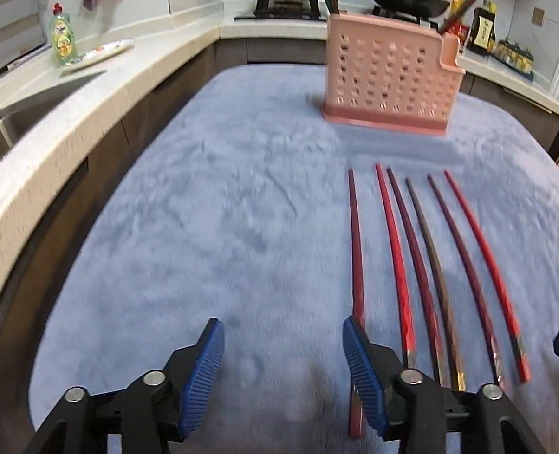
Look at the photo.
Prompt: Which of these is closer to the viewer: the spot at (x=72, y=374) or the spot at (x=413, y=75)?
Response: spot at (x=72, y=374)

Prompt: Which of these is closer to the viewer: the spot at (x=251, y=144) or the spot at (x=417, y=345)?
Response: spot at (x=417, y=345)

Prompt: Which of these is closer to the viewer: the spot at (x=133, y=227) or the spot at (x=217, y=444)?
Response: spot at (x=217, y=444)

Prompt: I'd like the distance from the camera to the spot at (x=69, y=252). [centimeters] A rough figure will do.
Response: 27

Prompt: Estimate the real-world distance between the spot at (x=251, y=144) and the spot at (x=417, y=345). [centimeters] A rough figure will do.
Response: 26

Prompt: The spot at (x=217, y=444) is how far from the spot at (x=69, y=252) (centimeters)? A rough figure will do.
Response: 27

